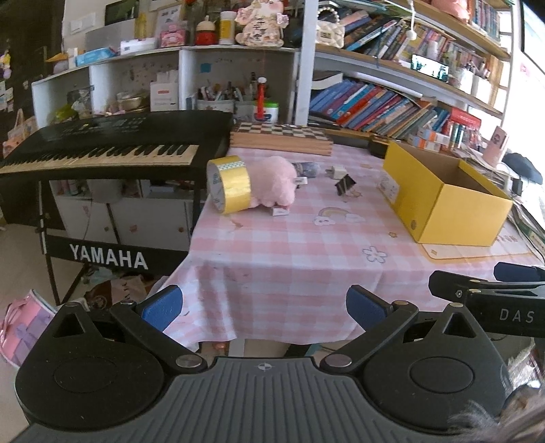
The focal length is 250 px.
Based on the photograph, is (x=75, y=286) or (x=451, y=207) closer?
(x=451, y=207)

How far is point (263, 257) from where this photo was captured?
1.087 feet

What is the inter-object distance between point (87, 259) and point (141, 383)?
1065 millimetres

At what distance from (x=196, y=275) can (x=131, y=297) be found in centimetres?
78.7

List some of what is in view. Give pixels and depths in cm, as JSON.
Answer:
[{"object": "black binder clip", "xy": [345, 185], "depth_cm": 47.1}, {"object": "small white plug", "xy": [334, 172], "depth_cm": 54.3}, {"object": "wooden chessboard box", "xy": [281, 138], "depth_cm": 65.7}, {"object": "pink plush pig", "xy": [274, 182], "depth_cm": 36.7}, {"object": "pink checked table", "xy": [307, 245], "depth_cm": 35.7}, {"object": "open yellow cardboard box", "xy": [443, 201], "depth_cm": 32.7}]

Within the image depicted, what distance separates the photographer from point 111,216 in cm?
104.8

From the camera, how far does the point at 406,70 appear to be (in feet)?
2.121

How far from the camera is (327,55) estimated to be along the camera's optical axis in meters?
0.722

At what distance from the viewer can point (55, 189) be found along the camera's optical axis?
0.976 metres

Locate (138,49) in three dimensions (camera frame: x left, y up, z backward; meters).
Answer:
(0.447, 0.638, -0.670)

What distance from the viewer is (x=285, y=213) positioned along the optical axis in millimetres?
413

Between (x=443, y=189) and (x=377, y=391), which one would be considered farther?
(x=443, y=189)

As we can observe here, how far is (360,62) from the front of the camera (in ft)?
2.276

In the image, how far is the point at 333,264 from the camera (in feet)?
1.076

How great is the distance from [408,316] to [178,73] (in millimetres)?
943

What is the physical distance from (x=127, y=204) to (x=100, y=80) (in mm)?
564

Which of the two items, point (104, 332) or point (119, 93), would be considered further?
point (119, 93)

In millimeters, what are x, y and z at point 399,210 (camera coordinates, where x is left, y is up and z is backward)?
(-264, 33, -444)
